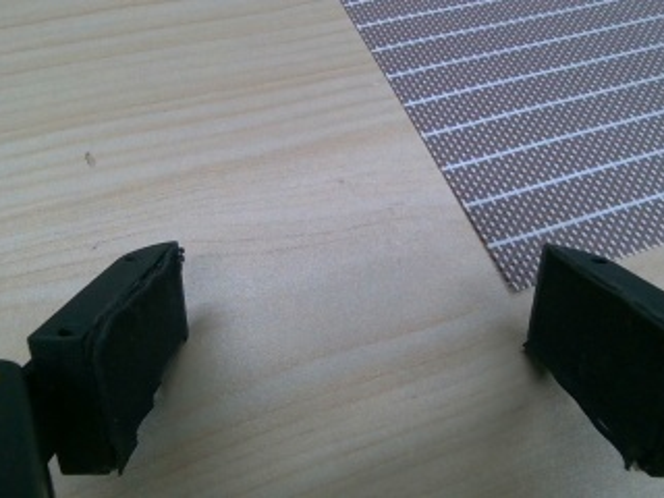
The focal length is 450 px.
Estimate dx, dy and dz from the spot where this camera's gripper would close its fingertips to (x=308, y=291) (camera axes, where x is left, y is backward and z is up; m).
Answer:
(0.013, 0.008, -0.002)

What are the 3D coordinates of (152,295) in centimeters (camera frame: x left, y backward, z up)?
(3.0, -7.5, -0.8)

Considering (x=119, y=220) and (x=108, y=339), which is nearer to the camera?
(x=108, y=339)

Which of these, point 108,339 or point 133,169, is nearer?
point 108,339

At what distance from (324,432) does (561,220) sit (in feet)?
0.259

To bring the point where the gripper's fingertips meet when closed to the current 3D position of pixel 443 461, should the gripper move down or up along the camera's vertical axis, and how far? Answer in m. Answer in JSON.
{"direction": "down", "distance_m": 0.035}

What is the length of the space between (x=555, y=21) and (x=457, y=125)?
63 mm

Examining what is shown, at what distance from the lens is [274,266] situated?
0.109 m

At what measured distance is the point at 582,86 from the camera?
0.141 meters

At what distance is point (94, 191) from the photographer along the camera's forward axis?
0.386ft

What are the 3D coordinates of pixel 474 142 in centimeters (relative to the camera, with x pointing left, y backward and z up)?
(-4.0, -12.8, 3.0)

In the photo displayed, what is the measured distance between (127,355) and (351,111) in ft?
0.310

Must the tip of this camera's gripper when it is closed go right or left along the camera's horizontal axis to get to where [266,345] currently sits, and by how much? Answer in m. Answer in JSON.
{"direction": "left", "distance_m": 0.021}

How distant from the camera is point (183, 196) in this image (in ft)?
0.386

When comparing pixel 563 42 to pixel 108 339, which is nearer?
pixel 108 339

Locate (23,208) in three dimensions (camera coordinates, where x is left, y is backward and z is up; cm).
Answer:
(8.0, -11.5, 1.1)

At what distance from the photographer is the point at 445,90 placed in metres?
0.138

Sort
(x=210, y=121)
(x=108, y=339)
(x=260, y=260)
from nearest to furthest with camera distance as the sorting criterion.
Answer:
(x=108, y=339), (x=260, y=260), (x=210, y=121)

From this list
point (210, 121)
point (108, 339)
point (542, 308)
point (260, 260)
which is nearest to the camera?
point (108, 339)

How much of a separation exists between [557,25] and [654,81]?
0.036 metres

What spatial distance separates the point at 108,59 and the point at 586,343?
15.3cm

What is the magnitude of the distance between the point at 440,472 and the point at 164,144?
0.107 metres

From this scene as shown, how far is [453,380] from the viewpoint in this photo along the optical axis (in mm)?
97

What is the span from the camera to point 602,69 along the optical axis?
14.4 cm

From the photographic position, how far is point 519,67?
0.472 ft

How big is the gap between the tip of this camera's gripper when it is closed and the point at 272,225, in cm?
2.6

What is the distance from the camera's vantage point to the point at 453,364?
0.099 meters
